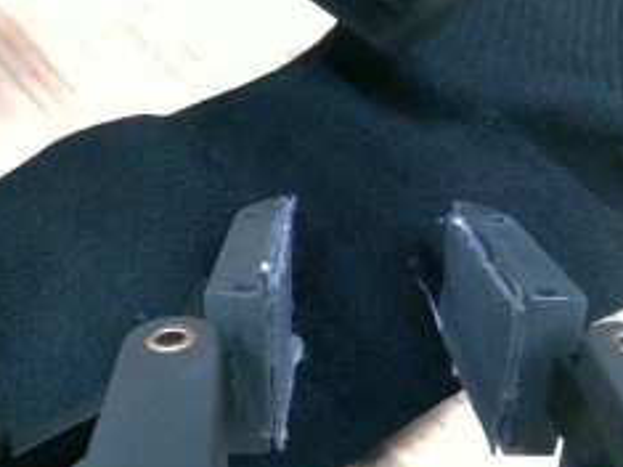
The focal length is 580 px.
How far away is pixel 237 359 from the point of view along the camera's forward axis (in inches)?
2.71

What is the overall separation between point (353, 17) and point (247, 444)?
67mm

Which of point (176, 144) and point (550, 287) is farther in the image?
point (176, 144)

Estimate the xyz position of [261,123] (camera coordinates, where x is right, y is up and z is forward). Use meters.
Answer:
(-0.011, 0.024, 0.124)

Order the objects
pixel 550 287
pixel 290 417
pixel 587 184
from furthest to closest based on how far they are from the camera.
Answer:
pixel 587 184 > pixel 290 417 > pixel 550 287

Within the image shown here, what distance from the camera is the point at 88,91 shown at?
0.141m

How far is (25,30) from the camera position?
15.1cm

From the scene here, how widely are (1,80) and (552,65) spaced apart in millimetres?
133

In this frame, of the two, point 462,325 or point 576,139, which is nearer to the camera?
point 462,325

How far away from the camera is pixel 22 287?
0.101 meters

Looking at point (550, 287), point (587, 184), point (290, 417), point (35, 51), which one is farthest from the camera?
point (35, 51)

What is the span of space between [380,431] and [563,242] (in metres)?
0.049

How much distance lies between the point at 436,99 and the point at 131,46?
0.260ft

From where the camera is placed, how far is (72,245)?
0.347ft

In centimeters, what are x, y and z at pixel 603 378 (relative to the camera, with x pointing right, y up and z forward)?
(3.0, -1.5, 5.8)

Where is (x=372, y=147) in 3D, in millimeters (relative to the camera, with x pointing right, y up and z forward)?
(13, 18, 120)

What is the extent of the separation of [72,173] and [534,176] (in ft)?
0.301

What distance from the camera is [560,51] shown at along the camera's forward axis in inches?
5.32

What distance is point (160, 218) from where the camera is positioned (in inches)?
4.29

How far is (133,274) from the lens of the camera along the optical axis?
10.4 centimetres

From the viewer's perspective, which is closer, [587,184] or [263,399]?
[263,399]

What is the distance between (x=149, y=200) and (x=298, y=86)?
0.044 metres

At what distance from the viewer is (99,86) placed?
0.464 feet
